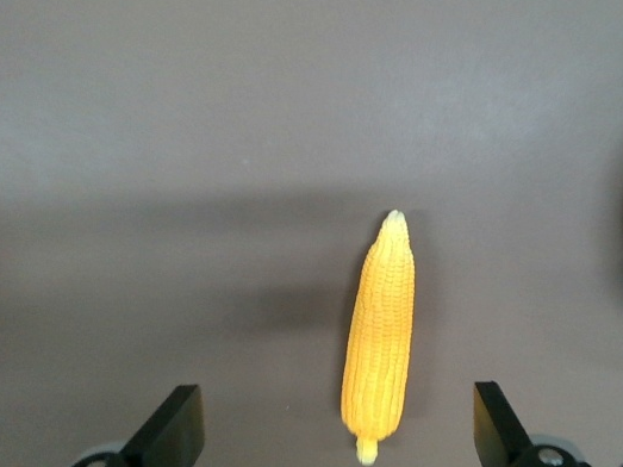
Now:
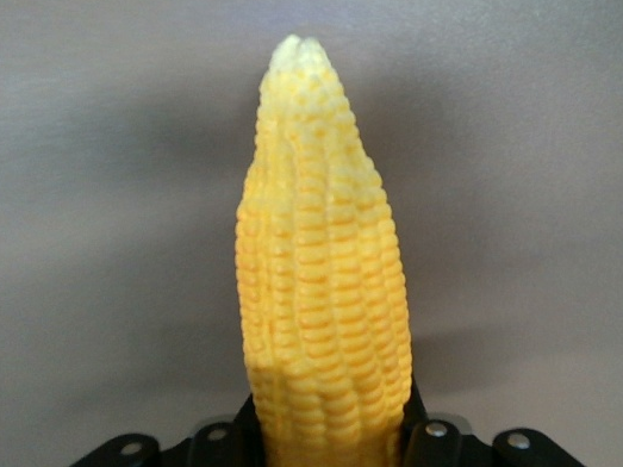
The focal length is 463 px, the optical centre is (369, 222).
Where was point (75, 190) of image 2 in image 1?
[298, 235]
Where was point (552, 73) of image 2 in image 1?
[485, 229]
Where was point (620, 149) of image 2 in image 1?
[508, 262]
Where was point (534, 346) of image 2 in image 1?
[465, 340]
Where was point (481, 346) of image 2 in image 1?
[443, 335]
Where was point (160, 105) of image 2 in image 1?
[340, 212]
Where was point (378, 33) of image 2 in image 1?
[425, 204]
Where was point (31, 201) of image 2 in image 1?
[279, 236]
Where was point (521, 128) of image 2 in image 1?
[471, 247]
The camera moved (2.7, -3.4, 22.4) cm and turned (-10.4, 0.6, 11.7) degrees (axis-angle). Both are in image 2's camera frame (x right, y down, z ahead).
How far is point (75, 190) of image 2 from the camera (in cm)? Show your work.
Same point in image 1: (298, 235)
Lens distortion: small
Corrected for the turn = (298, 235) rotated by (10.4, -0.6, -11.7) degrees = (288, 166)
Disparity in x = 288 - 75 = 213 px
Pixels from centre = 288 - 369 = -81 px
Depth = (focal length · move right - pixels from centre · move ahead) / disparity = (463 · 2.7 - (-81) · 22.4) / 213 = (1250.1 - (-1814.4)) / 213 = 3064.5 / 213 = 14.4 cm
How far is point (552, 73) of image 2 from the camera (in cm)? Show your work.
Same point in image 1: (485, 229)
Lens distortion: small
Corrected for the turn = (485, 229) rotated by (10.4, -0.6, -11.7) degrees = (472, 121)
Disparity in x = 472 - 552 = -80 px
Pixels from centre = 472 - 369 = 103 px
Depth = (focal length · move right - pixels from centre · move ahead) / disparity = (463 · 2.7 - 103 · 22.4) / (-80) = (1250.1 - 2307.2) / (-80) = -1057.1 / (-80) = 13.2 cm
